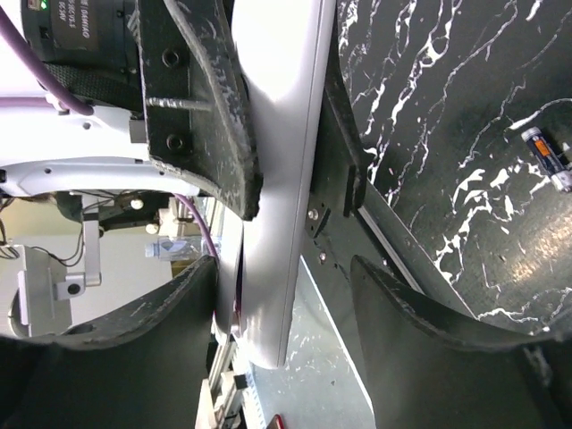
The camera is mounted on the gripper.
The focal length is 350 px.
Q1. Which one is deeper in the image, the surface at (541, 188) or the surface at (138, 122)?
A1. The surface at (541, 188).

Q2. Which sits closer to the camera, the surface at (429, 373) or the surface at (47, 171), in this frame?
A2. The surface at (429, 373).

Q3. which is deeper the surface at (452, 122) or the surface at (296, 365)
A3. The surface at (296, 365).

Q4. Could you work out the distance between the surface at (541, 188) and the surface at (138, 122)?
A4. 23 centimetres.

